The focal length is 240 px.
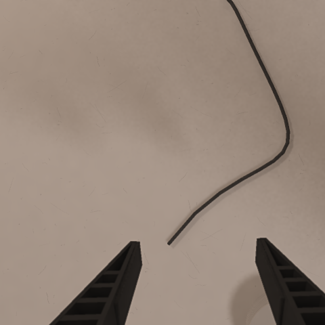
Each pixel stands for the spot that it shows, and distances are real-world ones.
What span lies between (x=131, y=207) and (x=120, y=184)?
0.03 m

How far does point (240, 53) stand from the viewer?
218 mm

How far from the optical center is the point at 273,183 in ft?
0.67

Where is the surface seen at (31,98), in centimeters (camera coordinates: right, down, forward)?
(-13.3, -6.7, 27.7)

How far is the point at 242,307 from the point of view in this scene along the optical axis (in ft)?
0.69

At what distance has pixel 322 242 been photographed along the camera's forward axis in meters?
0.19

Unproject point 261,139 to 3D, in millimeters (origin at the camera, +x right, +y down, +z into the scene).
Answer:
(92, -21, 210)

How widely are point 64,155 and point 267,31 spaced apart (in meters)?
0.23

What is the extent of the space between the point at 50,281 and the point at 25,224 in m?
0.06

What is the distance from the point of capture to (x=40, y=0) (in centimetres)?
27.9

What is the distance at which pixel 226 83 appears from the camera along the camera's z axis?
22.0 centimetres

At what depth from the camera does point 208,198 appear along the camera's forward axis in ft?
0.73

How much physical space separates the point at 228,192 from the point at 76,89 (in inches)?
7.31

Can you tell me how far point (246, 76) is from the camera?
0.22 meters

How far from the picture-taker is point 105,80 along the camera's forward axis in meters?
0.26

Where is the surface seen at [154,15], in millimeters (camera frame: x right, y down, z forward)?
(-6, -146, 243)
